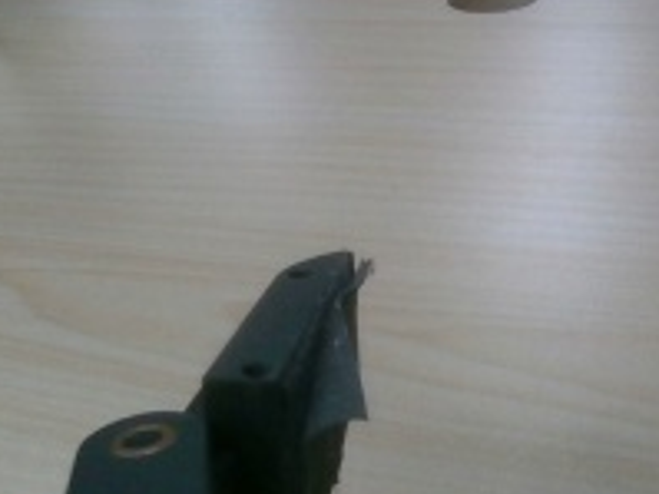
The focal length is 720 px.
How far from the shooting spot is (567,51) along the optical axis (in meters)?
0.328

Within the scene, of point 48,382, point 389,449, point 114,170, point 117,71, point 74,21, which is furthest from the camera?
point 74,21

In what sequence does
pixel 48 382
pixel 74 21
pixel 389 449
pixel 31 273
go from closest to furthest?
1. pixel 389 449
2. pixel 48 382
3. pixel 31 273
4. pixel 74 21

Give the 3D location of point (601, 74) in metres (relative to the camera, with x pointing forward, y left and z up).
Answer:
(0.304, -0.120, 0.077)

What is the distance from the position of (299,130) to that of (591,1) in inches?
7.49

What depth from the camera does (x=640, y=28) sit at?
1.112 ft

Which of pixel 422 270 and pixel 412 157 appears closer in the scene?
pixel 422 270

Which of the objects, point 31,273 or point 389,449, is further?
point 31,273

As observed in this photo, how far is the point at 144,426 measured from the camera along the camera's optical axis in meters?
0.071

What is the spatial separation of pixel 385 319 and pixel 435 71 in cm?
16.7

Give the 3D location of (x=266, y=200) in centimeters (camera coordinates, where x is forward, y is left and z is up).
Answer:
(26.3, 2.1, 1.6)

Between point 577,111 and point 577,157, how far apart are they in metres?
0.038

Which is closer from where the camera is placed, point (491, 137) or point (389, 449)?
point (389, 449)

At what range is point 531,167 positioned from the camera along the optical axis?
25.2 centimetres

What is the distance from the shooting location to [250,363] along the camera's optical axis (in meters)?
0.076

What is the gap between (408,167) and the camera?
265mm

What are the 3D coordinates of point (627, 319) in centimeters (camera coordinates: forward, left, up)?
(18.3, -8.0, -2.0)

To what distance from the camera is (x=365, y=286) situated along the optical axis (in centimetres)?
21.5

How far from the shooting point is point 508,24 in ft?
1.196

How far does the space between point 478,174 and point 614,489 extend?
0.443ft

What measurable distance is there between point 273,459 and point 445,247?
158 millimetres

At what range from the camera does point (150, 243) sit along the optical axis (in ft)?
0.830

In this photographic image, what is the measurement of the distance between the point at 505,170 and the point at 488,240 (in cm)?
4.3
